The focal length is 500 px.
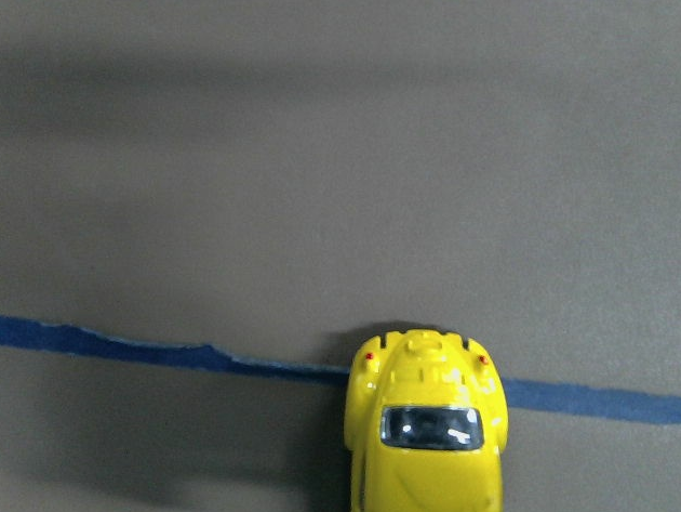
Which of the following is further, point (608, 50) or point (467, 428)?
point (608, 50)

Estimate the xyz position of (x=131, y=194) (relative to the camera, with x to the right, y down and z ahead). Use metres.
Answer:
(-0.070, -0.020, 0.166)

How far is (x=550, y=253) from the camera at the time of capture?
0.16m

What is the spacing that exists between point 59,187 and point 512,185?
0.15 meters

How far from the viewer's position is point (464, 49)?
0.16 m

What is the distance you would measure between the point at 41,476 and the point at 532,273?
0.584ft

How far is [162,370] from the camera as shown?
0.17m

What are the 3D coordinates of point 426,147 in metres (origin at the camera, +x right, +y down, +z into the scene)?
(0.028, -0.035, 0.160)

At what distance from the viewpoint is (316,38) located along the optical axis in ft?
0.53

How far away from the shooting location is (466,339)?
0.15 metres

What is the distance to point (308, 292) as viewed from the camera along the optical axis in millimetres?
164

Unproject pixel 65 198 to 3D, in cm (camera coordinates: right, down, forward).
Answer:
(-9.2, -1.9, 16.7)

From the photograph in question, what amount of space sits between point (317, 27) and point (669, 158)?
0.12 m

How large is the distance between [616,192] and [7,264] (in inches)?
7.94

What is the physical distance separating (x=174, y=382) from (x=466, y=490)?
0.322ft

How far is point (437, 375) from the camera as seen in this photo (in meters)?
0.14

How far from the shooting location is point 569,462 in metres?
0.16

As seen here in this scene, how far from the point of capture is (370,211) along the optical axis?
0.16 meters

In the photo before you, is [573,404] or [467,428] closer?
[467,428]

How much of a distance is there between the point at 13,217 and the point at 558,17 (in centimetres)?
19.0
